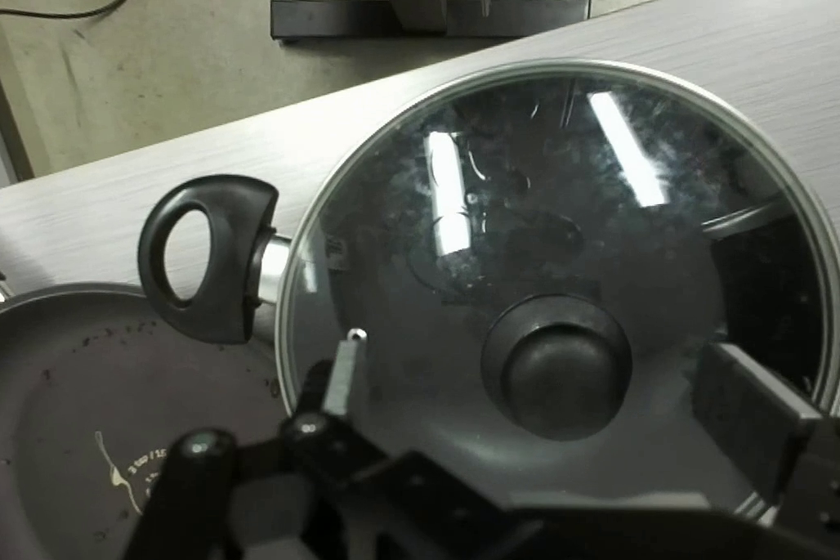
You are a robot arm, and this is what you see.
I need to know whether the black knob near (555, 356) is narrow enough for fingers that open to 1 in. Is it?
(A) Yes
(B) No
B
Which way, up or down in the image, would the lid have to slide to end up at the black knob?
(A) up
(B) down
B
